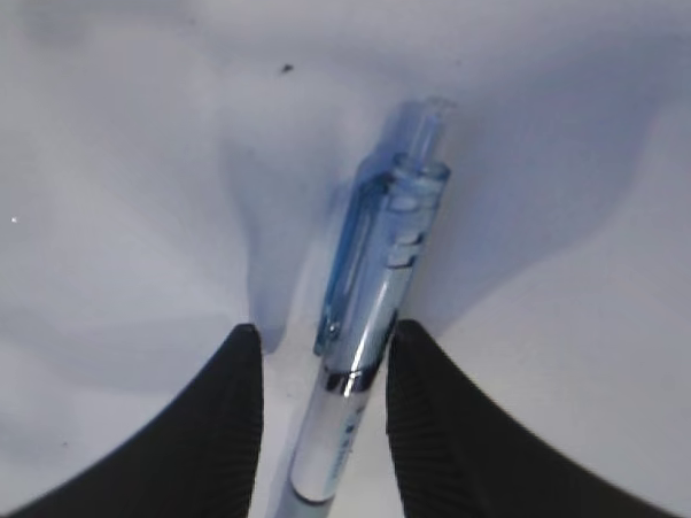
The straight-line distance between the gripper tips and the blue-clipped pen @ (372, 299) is 1.9 centimetres.
